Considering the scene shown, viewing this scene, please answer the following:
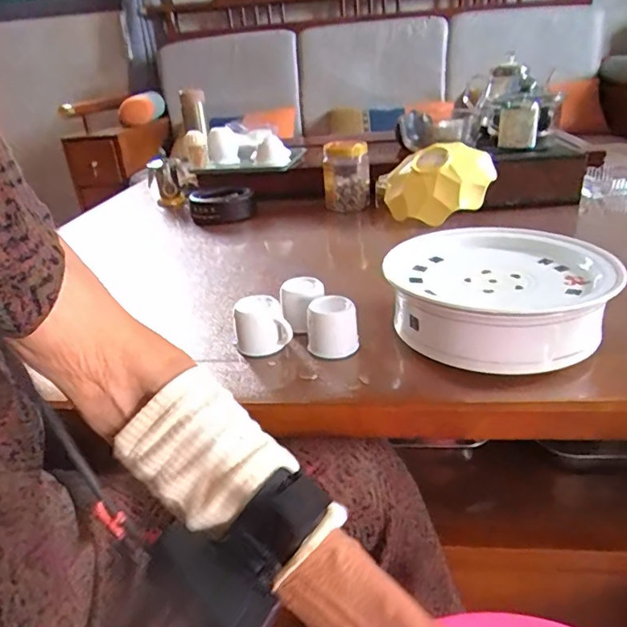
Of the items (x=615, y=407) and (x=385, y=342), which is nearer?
(x=615, y=407)

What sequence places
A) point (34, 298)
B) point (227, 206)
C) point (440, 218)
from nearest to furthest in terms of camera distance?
point (34, 298) < point (440, 218) < point (227, 206)

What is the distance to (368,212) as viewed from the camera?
1044 millimetres

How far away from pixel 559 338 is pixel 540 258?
149mm

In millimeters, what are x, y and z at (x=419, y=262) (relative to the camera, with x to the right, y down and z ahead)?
(123, -59, 594)

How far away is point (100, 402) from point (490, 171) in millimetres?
816

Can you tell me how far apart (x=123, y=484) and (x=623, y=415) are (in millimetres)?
441

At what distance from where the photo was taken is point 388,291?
107.4 centimetres

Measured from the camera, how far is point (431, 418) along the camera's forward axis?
0.463m

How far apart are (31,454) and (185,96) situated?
1.180 m

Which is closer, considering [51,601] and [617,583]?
[51,601]

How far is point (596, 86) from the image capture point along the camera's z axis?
2258 mm

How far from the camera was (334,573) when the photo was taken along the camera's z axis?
0.268 m

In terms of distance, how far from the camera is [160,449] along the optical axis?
0.293 metres

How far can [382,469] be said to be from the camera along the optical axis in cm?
46.1

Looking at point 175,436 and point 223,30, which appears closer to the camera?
point 175,436

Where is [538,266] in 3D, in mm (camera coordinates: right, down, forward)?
(248, -51, 566)

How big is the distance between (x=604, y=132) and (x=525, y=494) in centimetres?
235.9

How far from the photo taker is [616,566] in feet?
1.800

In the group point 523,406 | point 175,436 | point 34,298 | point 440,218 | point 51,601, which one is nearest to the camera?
point 34,298

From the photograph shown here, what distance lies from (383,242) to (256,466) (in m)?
0.791

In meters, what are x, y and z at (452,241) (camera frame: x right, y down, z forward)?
(0.169, -0.087, 0.623)

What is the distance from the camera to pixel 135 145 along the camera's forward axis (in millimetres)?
2188
